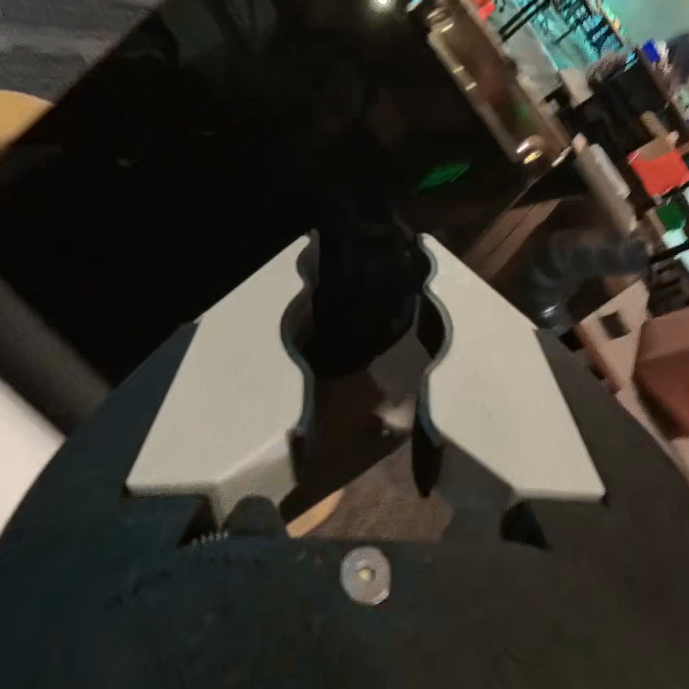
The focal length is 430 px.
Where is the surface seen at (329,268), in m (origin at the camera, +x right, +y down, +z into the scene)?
(-0.008, -0.047, 0.255)

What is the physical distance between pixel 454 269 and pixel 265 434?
0.209 ft

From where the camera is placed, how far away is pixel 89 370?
272 mm

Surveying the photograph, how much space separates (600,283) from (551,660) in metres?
0.243

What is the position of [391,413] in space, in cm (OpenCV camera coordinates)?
(3.2, 4.1, 29.3)

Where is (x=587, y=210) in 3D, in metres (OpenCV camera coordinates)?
(0.141, -0.079, 0.233)

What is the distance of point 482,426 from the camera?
74 mm

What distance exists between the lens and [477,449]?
0.070m

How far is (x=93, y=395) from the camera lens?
0.924ft

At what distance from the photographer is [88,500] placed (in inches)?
2.66

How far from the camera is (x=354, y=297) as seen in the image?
0.259 metres

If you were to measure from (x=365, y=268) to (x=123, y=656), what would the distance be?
0.219 metres

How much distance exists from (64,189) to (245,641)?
0.849 feet

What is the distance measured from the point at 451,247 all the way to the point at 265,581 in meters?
0.221

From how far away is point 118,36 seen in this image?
1506mm

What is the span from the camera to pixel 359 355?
274 millimetres

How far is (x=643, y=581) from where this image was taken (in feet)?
0.185
